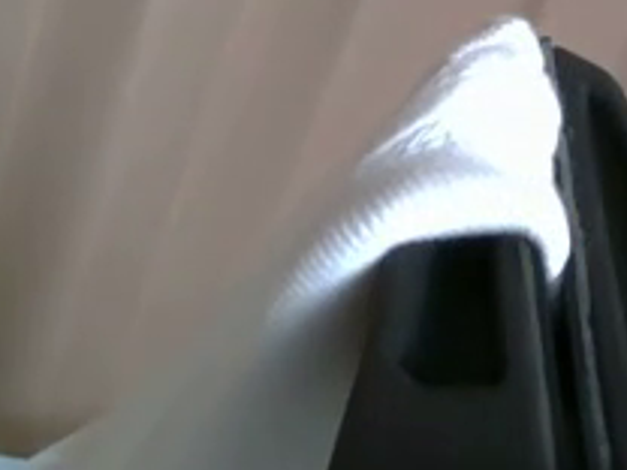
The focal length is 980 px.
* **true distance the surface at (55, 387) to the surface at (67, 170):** 35.1 cm.
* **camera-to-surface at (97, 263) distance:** 113.6 cm.
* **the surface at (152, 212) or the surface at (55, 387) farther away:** The surface at (55, 387).
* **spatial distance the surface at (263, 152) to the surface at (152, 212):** 13.9 cm.
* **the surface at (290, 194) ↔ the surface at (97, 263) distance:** 22.8 cm.
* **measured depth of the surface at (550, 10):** 99.2 cm.
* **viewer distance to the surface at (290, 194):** 110.9 cm.
